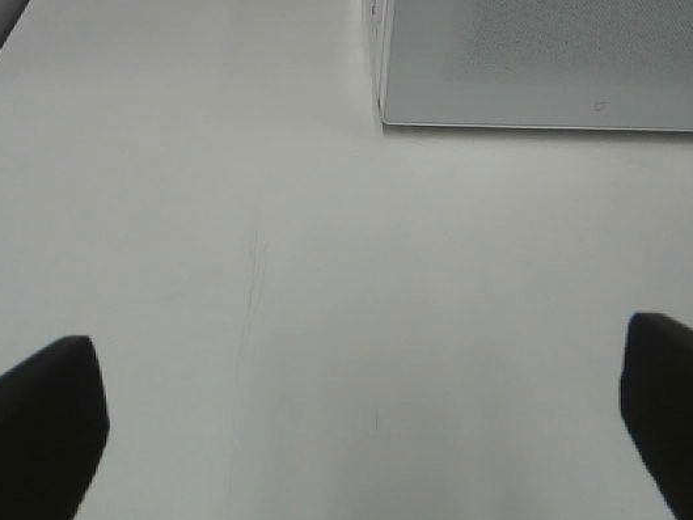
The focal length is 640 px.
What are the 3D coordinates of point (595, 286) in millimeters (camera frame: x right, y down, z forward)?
(169, 18, 438)

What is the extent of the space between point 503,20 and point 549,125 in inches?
4.38

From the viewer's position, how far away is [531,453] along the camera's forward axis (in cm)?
36.8

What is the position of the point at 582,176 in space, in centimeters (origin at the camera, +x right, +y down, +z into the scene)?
(18.6, -6.6, 50.3)

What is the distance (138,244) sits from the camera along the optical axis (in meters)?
0.46

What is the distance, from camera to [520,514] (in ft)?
1.15

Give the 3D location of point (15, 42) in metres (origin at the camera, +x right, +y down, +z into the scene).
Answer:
(-0.308, -0.203, 0.604)

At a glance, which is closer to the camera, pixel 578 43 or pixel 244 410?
pixel 244 410

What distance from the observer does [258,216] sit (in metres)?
0.47

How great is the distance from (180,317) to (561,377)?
24.0 centimetres

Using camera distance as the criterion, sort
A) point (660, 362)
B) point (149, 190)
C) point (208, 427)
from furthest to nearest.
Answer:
point (149, 190) > point (208, 427) > point (660, 362)

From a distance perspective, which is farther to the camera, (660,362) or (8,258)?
(8,258)

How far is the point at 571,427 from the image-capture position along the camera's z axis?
0.38 meters

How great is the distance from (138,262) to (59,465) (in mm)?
353

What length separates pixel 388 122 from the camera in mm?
518

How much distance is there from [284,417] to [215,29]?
0.41 metres

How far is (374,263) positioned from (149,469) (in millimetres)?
187

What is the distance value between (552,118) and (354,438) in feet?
0.99

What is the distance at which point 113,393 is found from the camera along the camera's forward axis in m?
0.39

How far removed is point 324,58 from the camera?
0.60 metres

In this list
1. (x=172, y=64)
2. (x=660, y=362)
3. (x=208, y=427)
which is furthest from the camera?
(x=172, y=64)

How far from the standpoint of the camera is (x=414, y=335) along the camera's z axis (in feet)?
1.36

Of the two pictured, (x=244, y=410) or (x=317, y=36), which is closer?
(x=244, y=410)
